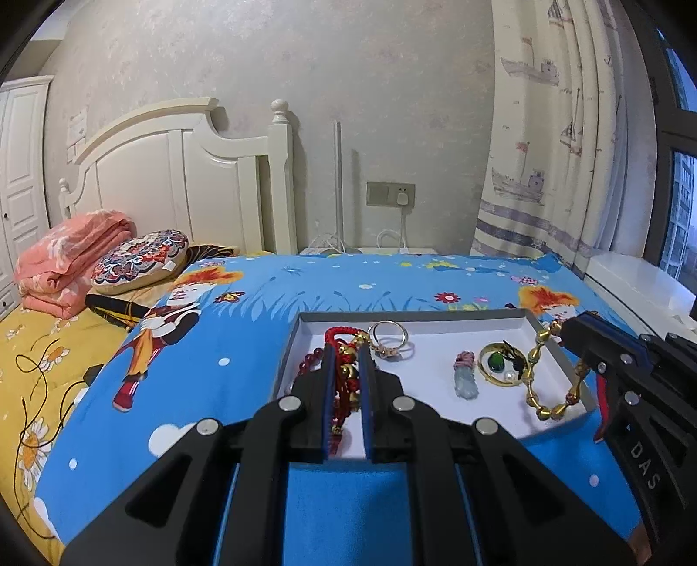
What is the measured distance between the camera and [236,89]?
74.3 centimetres

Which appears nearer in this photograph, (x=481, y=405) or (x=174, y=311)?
(x=481, y=405)

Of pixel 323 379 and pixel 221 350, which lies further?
pixel 221 350

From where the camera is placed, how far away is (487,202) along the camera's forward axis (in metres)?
0.69

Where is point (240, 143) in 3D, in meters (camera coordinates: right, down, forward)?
(-0.378, -0.507, 0.801)

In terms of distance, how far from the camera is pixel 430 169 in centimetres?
87.6

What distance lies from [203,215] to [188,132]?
13.86 inches

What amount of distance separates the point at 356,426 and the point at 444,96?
1022mm

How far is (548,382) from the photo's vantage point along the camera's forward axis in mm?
218

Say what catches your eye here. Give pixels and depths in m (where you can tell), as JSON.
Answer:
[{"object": "white tray", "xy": [436, 317], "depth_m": 0.298}, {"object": "red braided cord bracelet", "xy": [344, 375]}, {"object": "bed", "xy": [244, 314], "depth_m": 0.351}]

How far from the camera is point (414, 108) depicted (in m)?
0.77

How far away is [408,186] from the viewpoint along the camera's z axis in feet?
2.99

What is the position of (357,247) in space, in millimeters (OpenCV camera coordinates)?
(39, -148, 1022)

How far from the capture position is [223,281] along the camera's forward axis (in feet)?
1.38

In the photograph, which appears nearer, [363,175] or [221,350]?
[221,350]

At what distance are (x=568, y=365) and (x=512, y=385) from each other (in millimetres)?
71

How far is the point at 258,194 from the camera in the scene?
893 millimetres

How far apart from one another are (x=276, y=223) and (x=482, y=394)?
876mm
